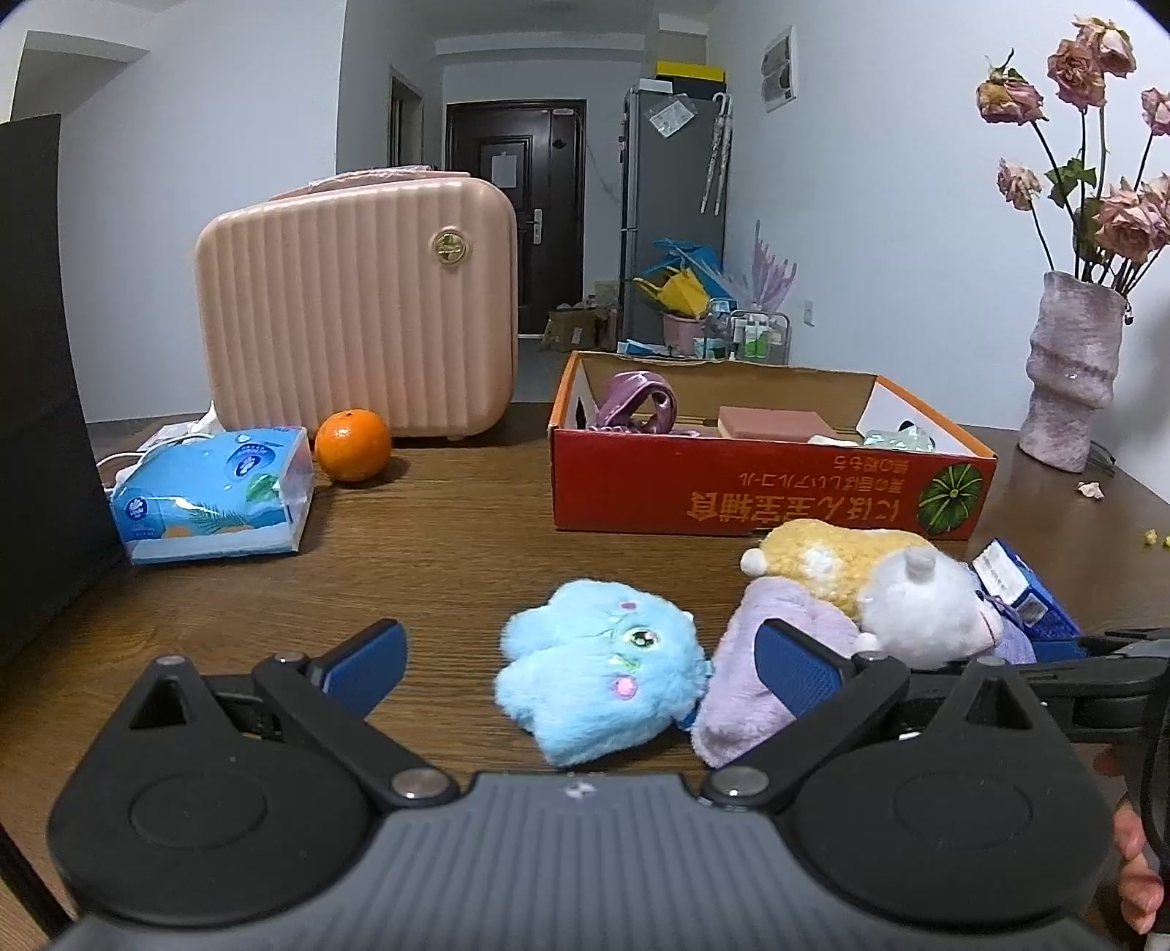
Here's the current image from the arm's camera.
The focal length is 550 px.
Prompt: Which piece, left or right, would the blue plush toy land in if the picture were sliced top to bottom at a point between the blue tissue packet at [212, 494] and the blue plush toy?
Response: Right.

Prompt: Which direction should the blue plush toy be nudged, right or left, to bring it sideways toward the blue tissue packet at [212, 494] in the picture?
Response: Left.

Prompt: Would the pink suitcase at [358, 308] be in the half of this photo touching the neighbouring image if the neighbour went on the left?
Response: Yes.

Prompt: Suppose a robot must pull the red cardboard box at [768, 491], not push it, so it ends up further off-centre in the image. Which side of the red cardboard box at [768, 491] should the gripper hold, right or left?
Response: Right.

